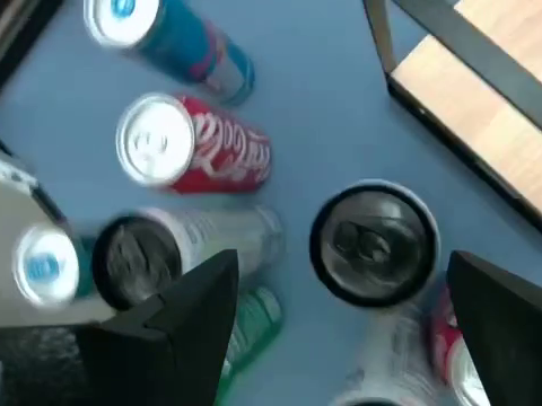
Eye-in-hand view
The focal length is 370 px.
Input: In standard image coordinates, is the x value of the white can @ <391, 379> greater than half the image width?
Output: yes
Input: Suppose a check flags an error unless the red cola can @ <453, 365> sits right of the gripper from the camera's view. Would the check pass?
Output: yes
